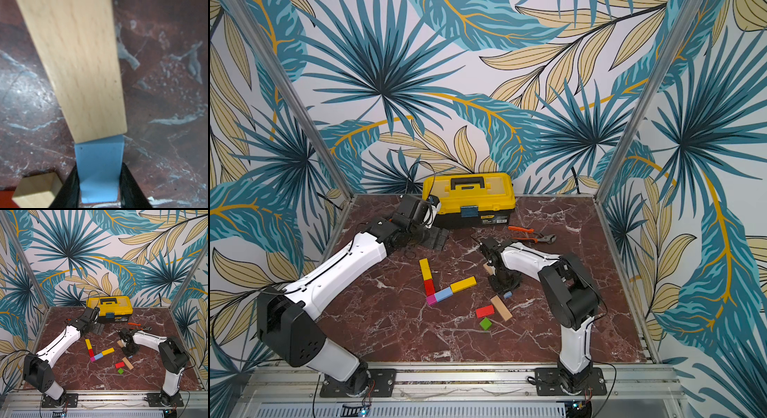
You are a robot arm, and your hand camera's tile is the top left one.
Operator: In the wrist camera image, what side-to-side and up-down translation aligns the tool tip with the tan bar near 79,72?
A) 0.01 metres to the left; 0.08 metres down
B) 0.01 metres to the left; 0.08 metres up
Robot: B
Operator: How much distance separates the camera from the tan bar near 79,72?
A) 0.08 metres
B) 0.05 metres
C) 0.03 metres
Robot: B
